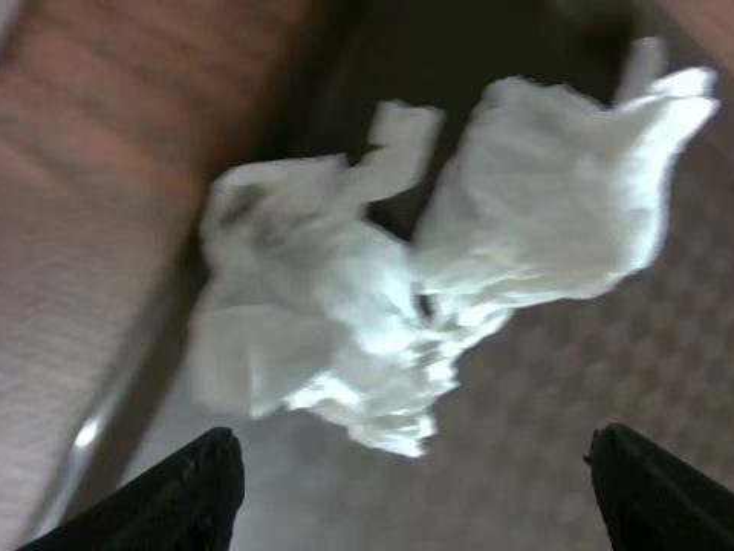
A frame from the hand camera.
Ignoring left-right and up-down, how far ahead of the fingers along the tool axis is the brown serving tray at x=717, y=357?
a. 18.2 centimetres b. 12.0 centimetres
b.

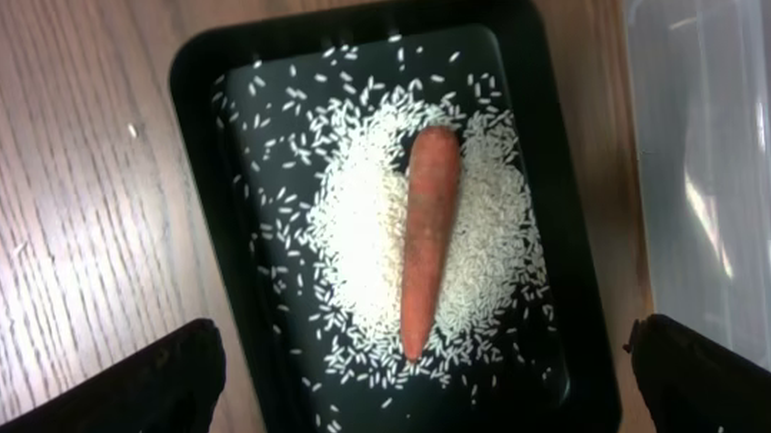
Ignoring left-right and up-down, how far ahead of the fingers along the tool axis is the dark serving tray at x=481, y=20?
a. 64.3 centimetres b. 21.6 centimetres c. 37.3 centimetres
b.

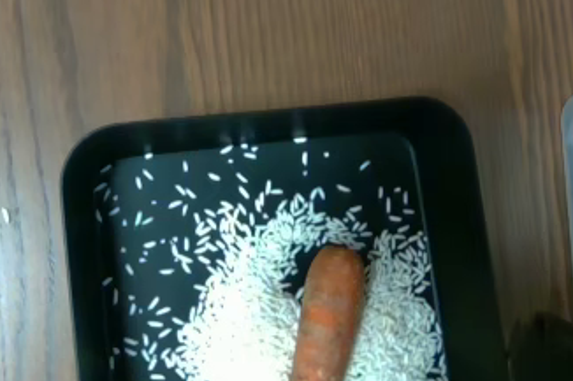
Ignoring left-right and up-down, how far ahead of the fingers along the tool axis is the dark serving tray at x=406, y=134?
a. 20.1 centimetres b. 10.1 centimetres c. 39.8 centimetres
a.

